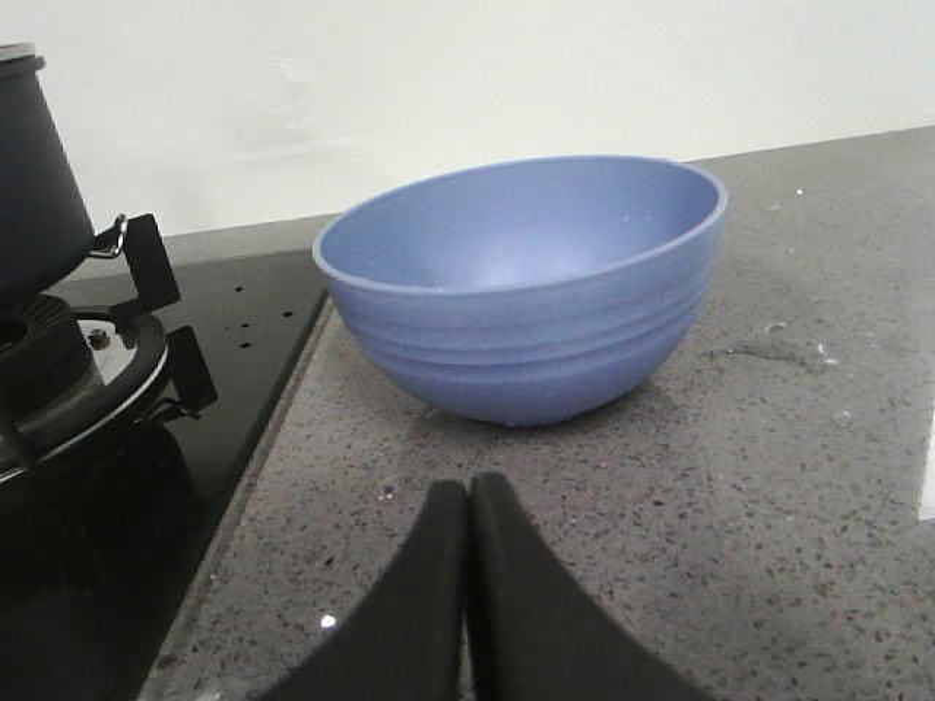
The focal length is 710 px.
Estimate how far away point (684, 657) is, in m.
0.173
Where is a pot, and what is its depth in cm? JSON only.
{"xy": [34, 183], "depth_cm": 28.0}
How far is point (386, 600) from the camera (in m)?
0.078
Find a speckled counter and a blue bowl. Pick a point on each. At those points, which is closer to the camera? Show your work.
Speckled counter: at (731, 482), depth ≈ 22.5 cm
Blue bowl: at (526, 286), depth ≈ 20.3 cm
Depths: 20.3 < 22.5
Answer: blue bowl
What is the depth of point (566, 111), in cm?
55.9
